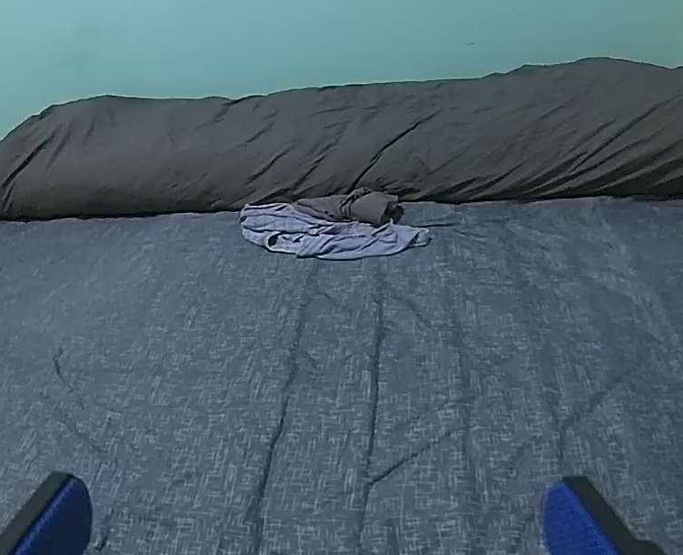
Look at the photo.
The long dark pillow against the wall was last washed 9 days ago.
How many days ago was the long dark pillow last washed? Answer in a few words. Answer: 9 days ago
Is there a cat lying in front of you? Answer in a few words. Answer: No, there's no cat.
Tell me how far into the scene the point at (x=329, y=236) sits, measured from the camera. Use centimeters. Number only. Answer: 97
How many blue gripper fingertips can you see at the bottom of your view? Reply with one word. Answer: Two
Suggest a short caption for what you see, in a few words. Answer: Crumpled cloths on a made bed
